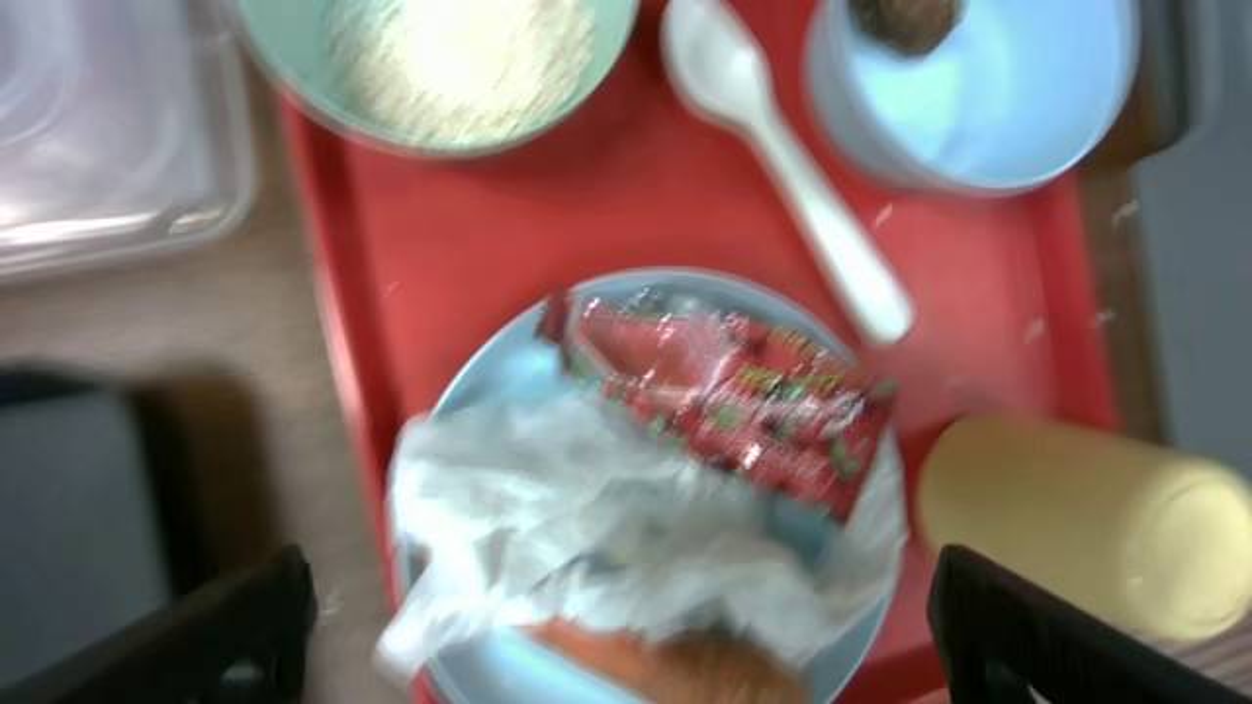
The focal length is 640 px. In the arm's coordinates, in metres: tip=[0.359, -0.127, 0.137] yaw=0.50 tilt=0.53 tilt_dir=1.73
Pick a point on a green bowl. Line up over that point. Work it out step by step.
Green bowl: at (284, 51)
Spot straight below the gripper: (559, 476)
Gap right in the image ≈ -0.082 m
Gap up in the image ≈ 0.125 m
Image right, in the arm's axes = (cos(yaw), sin(yaw)) = (cos(0.50), sin(0.50)) = (0.878, 0.479)
Image up, in the arm's axes = (-sin(yaw), cos(yaw)) = (-0.479, 0.878)
Move = gap right × image right + gap up × image up = -0.082 × (0.878, 0.479) + 0.125 × (-0.479, 0.878) = (-0.132, 0.070) m
Goal = tip + move = (0.359, -0.127) + (-0.132, 0.070) = (0.227, -0.057) m
Distance to move = √((-0.132)² + 0.070²) = 0.149 m
Lined up to begin with (within 0.02 m)? 0.149 ≥ 0.02, so no
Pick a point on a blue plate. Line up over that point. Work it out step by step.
Blue plate: at (501, 671)
Spot straight below the gripper: (559, 476)
Gap right in the image ≈ -0.017 m
Gap up in the image ≈ -0.076 m
Image right, in the arm's axes = (cos(yaw), sin(yaw)) = (cos(0.50), sin(0.50)) = (0.878, 0.479)
Image up, in the arm's axes = (-sin(yaw), cos(yaw)) = (-0.479, 0.878)
Move = gap right × image right + gap up × image up = -0.017 × (0.878, 0.479) + (-0.076) × (-0.479, 0.878) = (0.021, -0.075) m
Goal = tip + move = (0.359, -0.127) + (0.021, -0.075) = (0.380, -0.202) m
Distance to move = √(0.021² + (-0.075)²) = 0.078 m
Lined up to begin with (within 0.02 m)? 0.078 ≥ 0.02, so no
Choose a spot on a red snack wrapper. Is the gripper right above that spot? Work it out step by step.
Red snack wrapper: at (732, 384)
Spot straight below the gripper: (559, 476)
Gap right in the image ≈ 0.065 m
Gap up in the image ≈ 0.029 m
Image right, in the arm's axes = (cos(yaw), sin(yaw)) = (cos(0.50), sin(0.50)) = (0.878, 0.479)
Image up, in the arm's axes = (-sin(yaw), cos(yaw)) = (-0.479, 0.878)
Move = gap right × image right + gap up × image up = 0.065 × (0.878, 0.479) + 0.029 × (-0.479, 0.878) = (0.043, 0.057) m
Goal = tip + move = (0.359, -0.127) + (0.043, 0.057) = (0.402, -0.070) m
Distance to move = √(0.043² + 0.057²) = 0.071 m
Lined up (within 0.02 m)? 0.071 ≥ 0.02, so no
